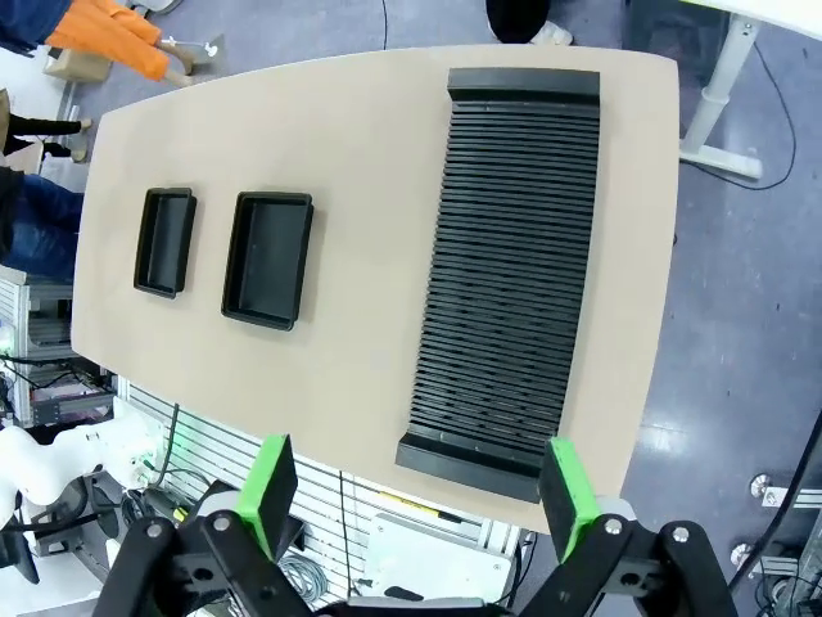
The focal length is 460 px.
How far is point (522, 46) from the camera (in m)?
0.502
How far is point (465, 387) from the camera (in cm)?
52.8
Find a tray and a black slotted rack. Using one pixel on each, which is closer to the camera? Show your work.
Tray: pixel (272, 221), depth ≈ 65.8 cm
Black slotted rack: pixel (509, 264), depth ≈ 50.3 cm
Compare the depths: 50.3 < 65.8
Answer: black slotted rack
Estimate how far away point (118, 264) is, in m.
0.832
